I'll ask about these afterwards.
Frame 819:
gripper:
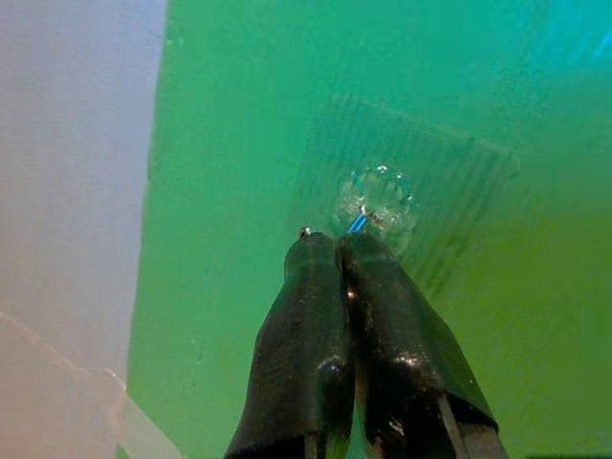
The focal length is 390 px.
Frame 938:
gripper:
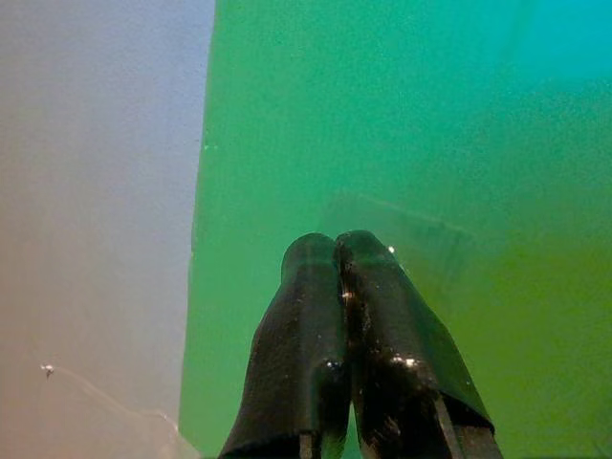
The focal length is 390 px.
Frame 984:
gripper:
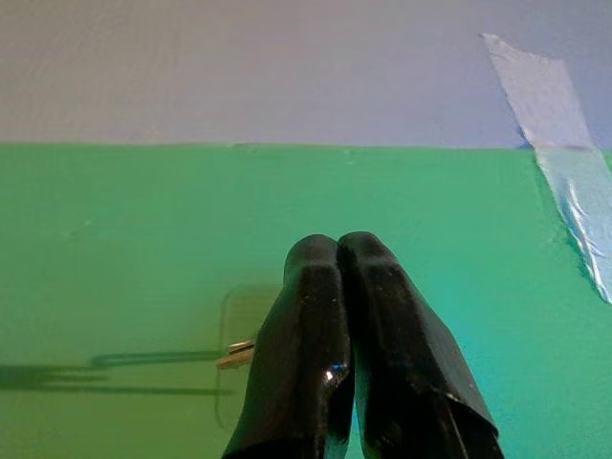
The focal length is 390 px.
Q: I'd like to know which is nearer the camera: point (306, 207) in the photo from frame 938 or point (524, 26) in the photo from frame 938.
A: point (524, 26) in the photo from frame 938
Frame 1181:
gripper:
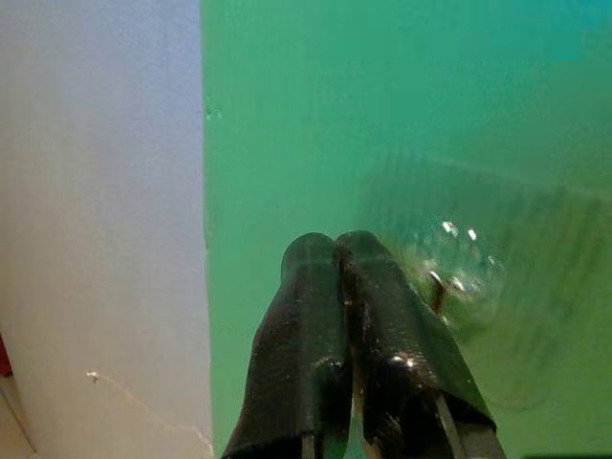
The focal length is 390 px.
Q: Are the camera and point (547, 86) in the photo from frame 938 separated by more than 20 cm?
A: no
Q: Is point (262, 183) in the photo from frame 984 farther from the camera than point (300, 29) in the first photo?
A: yes
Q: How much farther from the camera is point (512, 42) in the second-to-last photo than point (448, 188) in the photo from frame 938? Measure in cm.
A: 10.3
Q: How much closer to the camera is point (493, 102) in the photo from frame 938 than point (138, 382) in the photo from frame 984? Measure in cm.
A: 2.5
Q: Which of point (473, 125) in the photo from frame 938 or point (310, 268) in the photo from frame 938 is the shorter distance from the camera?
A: point (310, 268) in the photo from frame 938
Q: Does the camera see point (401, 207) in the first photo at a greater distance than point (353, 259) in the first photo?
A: yes
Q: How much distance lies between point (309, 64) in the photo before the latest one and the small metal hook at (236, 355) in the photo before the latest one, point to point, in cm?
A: 15.5
